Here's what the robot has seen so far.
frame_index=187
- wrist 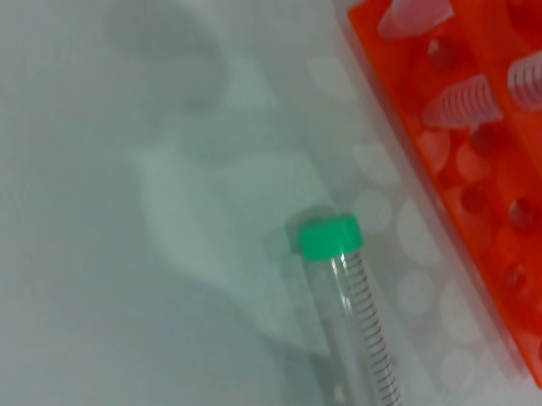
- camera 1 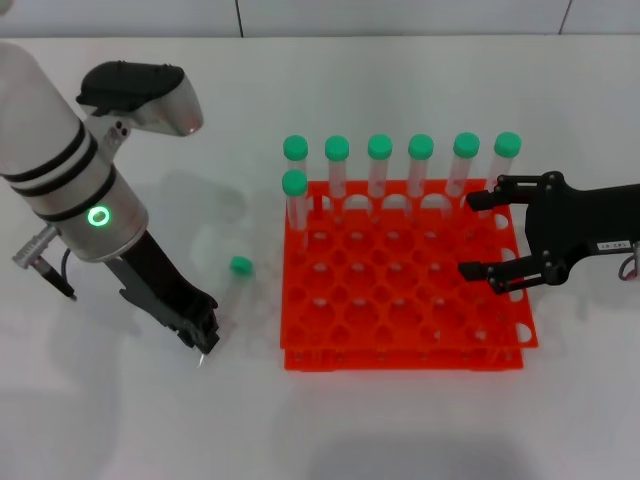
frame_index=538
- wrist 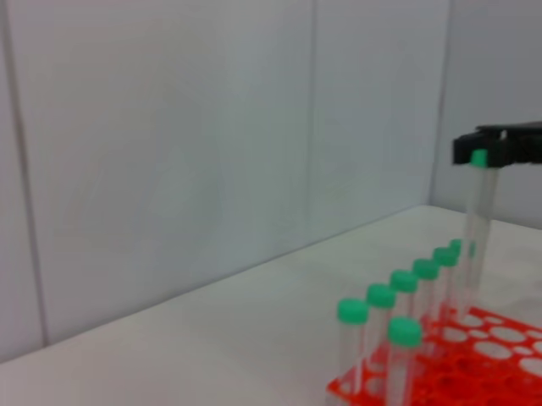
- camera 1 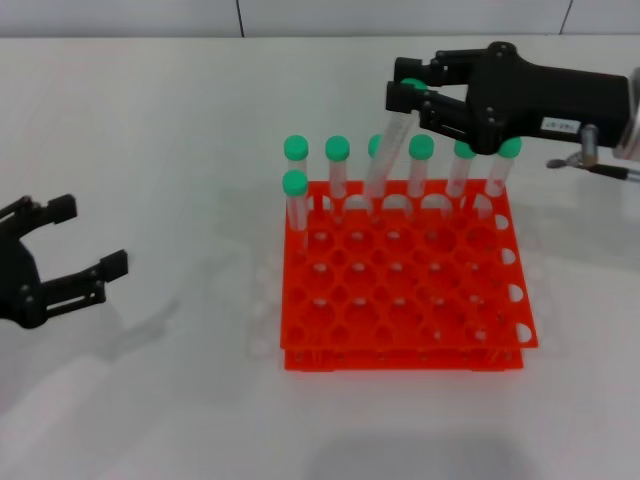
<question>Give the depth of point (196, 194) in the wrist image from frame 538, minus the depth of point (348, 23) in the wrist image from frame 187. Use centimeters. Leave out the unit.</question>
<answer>41.1</answer>
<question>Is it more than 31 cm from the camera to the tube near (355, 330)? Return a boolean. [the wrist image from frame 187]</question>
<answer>False</answer>
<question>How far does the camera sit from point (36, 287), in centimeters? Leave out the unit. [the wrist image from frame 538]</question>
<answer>49.9</answer>
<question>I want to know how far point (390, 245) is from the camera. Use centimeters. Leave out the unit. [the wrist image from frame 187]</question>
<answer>20.0</answer>
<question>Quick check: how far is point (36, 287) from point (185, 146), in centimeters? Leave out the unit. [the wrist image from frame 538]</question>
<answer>20.9</answer>
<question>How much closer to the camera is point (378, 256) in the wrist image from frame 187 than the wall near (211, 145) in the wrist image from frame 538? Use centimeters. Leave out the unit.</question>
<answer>40.7</answer>
